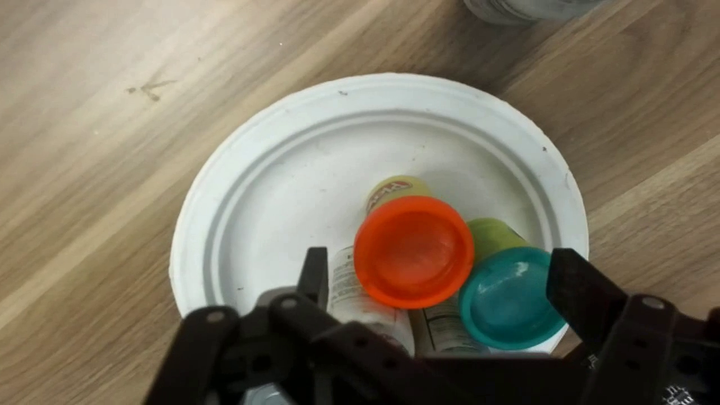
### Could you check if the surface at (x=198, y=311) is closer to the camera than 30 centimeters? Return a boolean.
True

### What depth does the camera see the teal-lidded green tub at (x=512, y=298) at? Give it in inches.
The camera is 7.2 inches from the teal-lidded green tub at (x=512, y=298).

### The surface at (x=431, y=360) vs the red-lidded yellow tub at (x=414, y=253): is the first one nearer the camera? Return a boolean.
True

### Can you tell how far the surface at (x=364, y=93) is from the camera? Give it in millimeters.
180 millimeters from the camera.

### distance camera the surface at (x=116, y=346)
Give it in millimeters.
The camera is 254 millimeters from the surface at (x=116, y=346).

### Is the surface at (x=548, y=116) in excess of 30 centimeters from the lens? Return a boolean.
False

